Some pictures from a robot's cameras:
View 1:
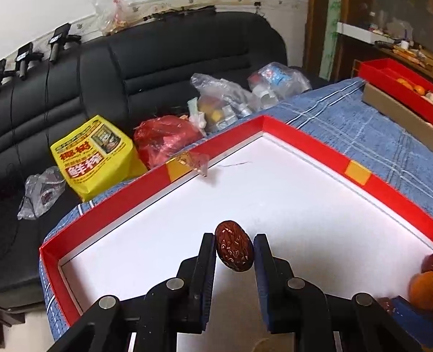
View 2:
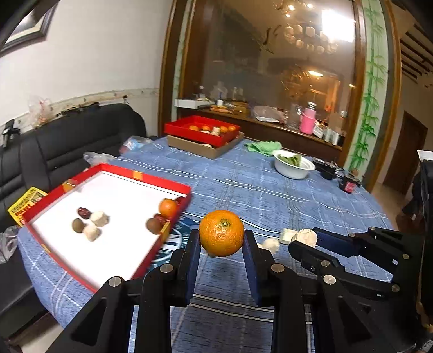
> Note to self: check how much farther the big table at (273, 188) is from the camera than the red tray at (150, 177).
7.5 cm
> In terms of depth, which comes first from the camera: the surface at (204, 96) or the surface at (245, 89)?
The surface at (245, 89)
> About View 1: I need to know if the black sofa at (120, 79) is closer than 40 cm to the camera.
No
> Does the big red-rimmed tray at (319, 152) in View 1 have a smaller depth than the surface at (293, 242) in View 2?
No
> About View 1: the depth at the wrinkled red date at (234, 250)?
11.2 cm
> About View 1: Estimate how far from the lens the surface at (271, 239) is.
16.4 cm
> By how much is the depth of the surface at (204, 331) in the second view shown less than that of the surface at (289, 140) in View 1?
11.0 cm
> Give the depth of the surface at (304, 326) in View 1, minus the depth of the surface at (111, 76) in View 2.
-104.7 cm
